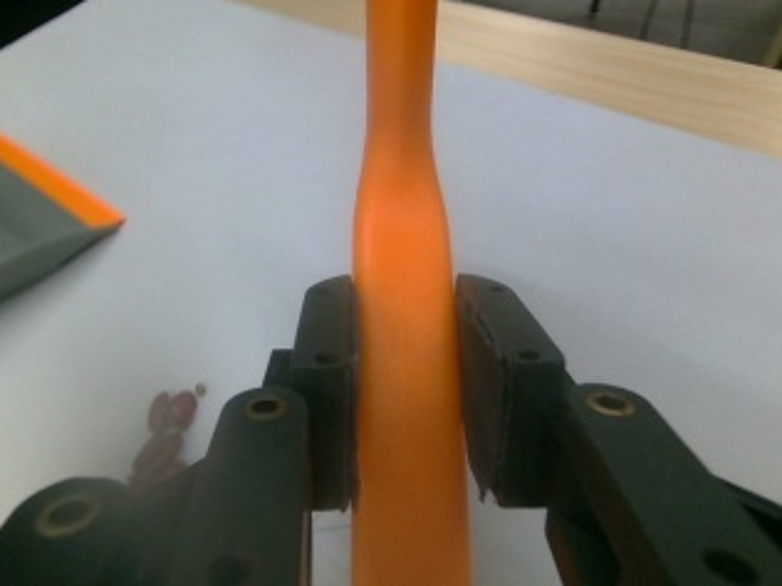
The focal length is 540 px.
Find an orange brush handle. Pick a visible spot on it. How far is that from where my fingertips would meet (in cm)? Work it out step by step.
Where the fingertips would meet: pixel (397, 329), depth ≈ 11.2 cm
Orange brush handle: pixel (409, 518), depth ≈ 7.3 cm
Forward = object depth - fingertip depth = 7.3 - 11.2 = -3.9 cm
Right of the fingertips ≈ -0.1 cm
Down from the fingertips ≈ 2.3 cm
Total distance = √(forward² + right² + down²) = √((-3.9)² + (-0.1)² + 2.3²) = 4.5 cm
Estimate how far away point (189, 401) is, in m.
0.205
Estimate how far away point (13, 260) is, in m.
0.238
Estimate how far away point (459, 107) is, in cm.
28.7
